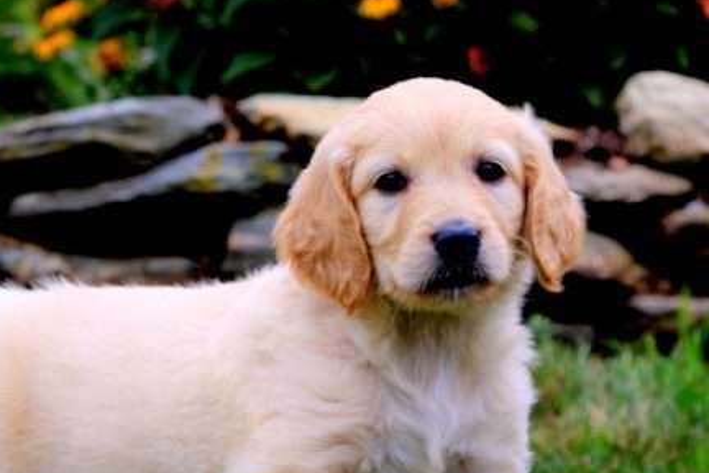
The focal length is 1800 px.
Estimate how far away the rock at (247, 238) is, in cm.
669.1
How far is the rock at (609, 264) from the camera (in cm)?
668.0
